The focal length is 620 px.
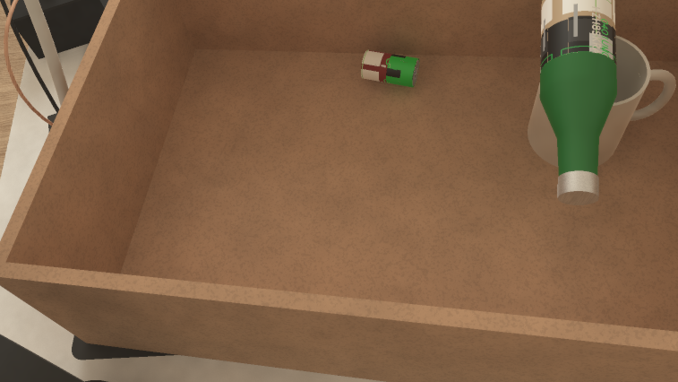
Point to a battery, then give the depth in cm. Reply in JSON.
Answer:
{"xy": [390, 68], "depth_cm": 69.9}

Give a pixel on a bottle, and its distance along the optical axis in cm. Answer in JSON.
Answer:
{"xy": [578, 74], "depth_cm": 50.2}

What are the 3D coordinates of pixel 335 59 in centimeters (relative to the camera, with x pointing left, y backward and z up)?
(0.5, -75.3, 16.0)

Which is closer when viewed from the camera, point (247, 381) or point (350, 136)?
point (247, 381)

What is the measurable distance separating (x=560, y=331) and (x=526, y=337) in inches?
0.83

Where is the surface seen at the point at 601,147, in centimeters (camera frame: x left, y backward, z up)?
(-25.4, -60.9, 4.2)

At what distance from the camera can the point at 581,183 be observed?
1.582ft

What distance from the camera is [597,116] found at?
1.642 ft

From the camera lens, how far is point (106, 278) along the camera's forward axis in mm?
443

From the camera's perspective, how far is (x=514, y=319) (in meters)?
0.399

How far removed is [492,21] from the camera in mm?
684

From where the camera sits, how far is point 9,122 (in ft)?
6.368

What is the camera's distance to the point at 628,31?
671 mm

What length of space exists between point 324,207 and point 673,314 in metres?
0.338

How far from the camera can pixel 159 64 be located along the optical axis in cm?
69.1

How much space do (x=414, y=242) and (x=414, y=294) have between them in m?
0.055

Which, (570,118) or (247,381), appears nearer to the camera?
(570,118)

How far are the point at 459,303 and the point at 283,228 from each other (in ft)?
0.632
